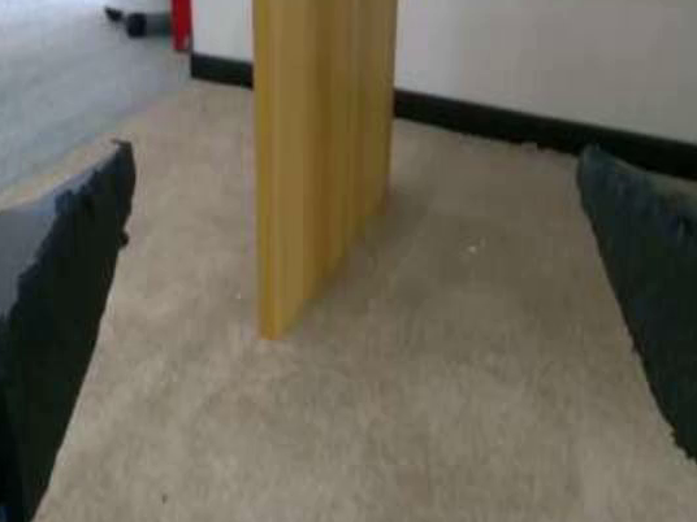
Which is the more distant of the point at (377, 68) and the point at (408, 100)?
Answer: the point at (408, 100)
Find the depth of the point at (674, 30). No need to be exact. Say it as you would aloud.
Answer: one thousand one hundred one millimetres
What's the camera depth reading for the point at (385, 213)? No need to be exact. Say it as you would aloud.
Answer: one thousand twenty-three millimetres
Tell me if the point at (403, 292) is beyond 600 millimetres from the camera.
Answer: yep
